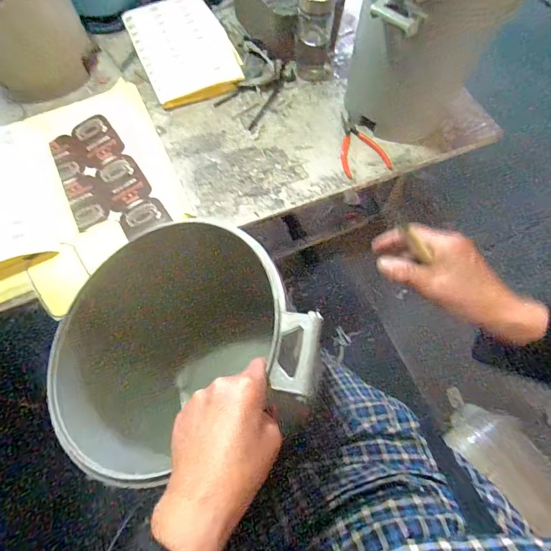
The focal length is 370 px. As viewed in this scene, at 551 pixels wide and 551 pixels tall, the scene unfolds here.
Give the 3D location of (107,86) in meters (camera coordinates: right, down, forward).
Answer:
(-0.363, -0.412, 0.753)

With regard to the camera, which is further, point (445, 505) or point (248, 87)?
point (248, 87)

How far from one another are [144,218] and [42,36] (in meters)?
0.431

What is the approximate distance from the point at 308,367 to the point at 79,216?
51.2 cm

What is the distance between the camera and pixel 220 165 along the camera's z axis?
669mm

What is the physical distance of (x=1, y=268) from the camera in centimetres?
57.8

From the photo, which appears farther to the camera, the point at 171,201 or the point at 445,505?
the point at 171,201

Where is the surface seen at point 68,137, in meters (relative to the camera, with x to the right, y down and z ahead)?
(-0.391, -0.266, 0.675)

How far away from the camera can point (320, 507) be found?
370mm

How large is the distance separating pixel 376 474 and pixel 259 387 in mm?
190

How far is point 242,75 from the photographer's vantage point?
723mm

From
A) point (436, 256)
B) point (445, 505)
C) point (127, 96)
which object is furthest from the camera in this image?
point (127, 96)

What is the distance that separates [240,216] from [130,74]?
444 millimetres

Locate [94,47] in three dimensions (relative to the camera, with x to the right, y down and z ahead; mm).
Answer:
(-403, -512, 766)

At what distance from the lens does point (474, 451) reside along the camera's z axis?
21.75 inches

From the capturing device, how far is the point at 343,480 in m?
0.395

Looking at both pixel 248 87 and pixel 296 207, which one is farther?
pixel 248 87

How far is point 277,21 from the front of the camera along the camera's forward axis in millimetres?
695

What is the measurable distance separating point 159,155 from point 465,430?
68.5 cm

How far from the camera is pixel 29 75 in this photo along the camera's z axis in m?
0.692

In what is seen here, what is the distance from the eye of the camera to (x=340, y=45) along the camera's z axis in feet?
2.575

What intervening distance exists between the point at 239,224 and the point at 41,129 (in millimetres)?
424

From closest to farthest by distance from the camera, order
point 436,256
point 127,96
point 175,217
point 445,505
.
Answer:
point 436,256
point 445,505
point 175,217
point 127,96
